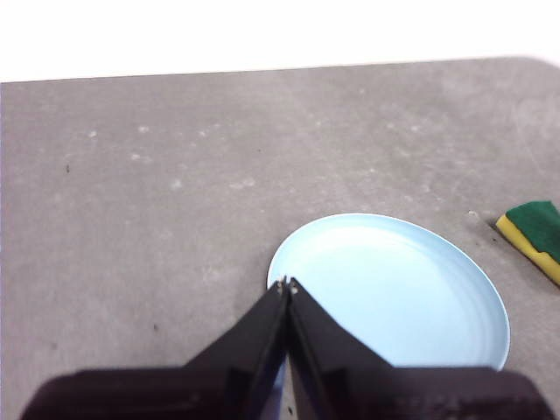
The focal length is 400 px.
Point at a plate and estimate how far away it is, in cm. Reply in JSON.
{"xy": [397, 284], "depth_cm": 37.2}
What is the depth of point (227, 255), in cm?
38.9
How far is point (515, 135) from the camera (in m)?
0.656
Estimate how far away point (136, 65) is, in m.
0.685
